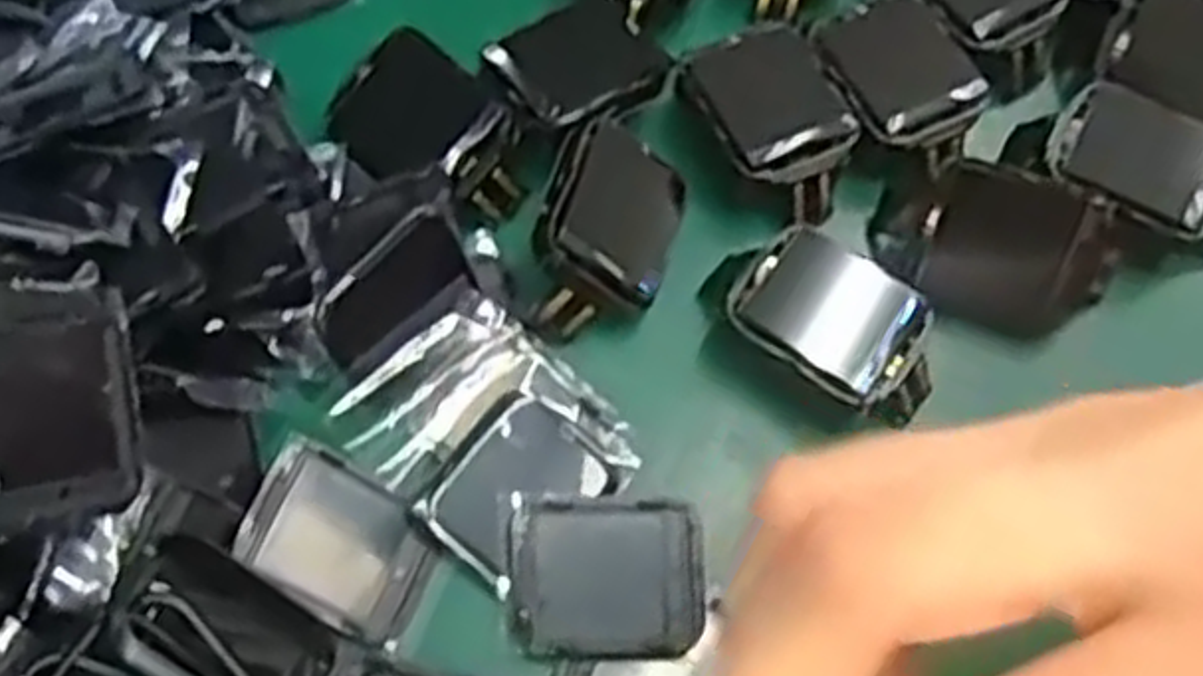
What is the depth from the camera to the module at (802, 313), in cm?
28.9
